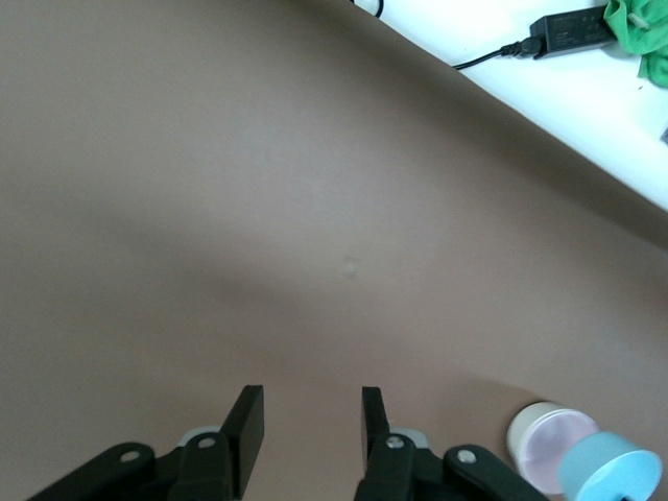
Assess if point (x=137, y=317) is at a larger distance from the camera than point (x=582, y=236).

nope

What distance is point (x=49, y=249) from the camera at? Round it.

approx. 18 in

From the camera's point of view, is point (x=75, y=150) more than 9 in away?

yep

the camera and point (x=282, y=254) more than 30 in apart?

nope

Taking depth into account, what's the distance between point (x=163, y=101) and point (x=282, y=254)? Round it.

approx. 9 in

